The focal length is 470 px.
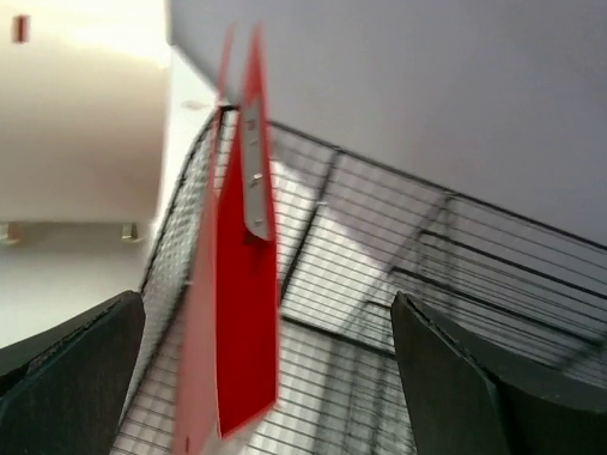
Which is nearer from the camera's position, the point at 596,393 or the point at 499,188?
the point at 596,393

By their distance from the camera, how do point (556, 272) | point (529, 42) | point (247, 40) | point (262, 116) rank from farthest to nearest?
1. point (247, 40)
2. point (556, 272)
3. point (529, 42)
4. point (262, 116)

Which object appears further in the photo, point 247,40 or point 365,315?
point 247,40

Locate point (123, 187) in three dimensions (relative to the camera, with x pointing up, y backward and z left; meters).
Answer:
(0.036, -0.417, 0.162)

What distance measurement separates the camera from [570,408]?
0.061 metres

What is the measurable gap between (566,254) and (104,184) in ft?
1.391

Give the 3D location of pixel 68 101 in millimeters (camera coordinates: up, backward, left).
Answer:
(98, -360, 182)

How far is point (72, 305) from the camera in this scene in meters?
0.470

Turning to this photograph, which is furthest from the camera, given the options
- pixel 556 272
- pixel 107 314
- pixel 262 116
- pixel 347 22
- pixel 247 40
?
pixel 247 40

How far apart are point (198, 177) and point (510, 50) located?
0.956ft

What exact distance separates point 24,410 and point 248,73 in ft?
0.742

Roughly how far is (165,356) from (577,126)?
1.408 feet

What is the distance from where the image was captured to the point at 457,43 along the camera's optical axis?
0.453 metres

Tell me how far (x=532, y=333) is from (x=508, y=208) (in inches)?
5.40

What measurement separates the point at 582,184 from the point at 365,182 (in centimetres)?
24.9

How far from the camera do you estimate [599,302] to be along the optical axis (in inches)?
16.97

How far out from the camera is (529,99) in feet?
1.380

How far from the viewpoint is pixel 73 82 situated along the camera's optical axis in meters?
0.358

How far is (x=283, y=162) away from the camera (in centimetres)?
70.1

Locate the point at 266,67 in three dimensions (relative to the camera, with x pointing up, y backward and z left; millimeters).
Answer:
(225, -671, 53)

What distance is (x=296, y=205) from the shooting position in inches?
26.09

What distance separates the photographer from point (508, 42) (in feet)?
1.376

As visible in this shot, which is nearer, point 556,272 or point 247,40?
point 556,272
